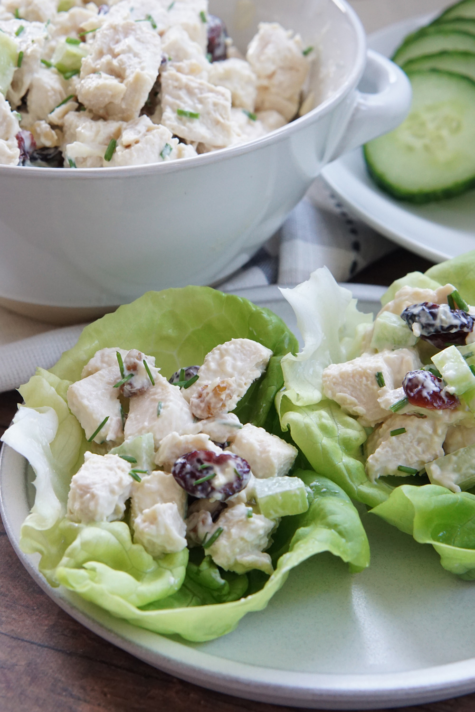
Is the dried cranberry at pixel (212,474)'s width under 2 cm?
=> Yes
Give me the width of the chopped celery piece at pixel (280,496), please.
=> 0.8 cm
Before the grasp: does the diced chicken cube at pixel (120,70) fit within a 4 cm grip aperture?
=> Yes
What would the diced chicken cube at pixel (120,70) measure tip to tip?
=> 2.6 cm
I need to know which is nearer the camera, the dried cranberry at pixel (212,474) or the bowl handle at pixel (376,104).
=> The dried cranberry
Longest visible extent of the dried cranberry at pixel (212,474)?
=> 1.6 cm
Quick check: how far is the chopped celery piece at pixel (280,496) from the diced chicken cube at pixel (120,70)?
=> 11.9 cm
